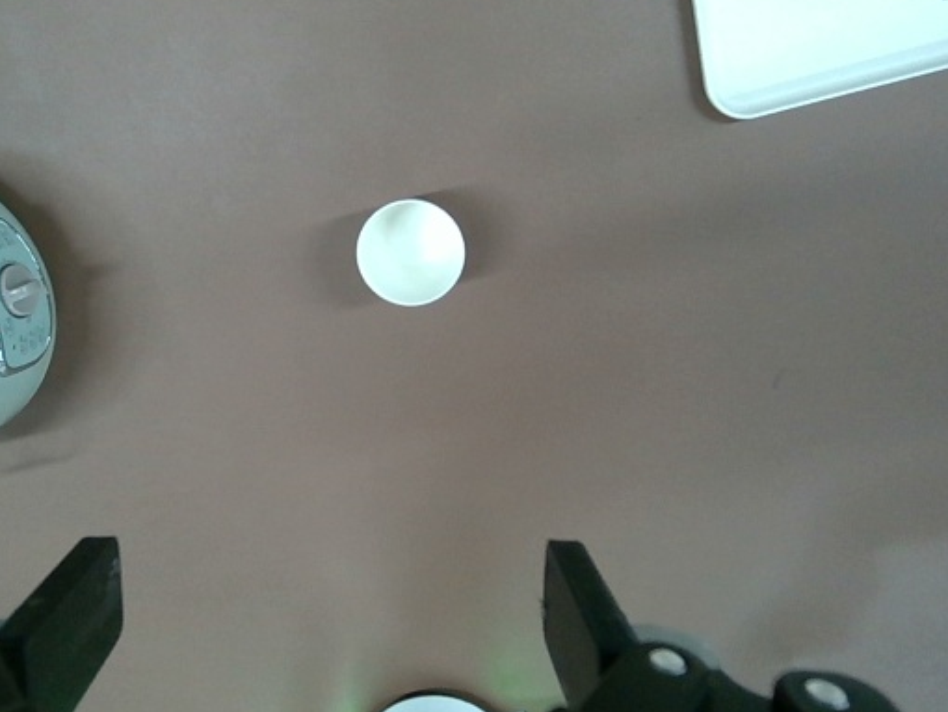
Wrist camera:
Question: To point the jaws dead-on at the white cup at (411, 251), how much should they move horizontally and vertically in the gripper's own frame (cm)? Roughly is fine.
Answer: Go 4 cm right and 7 cm up.

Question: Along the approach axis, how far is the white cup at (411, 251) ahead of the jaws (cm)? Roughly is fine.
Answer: Roughly 42 cm ahead of the tips.

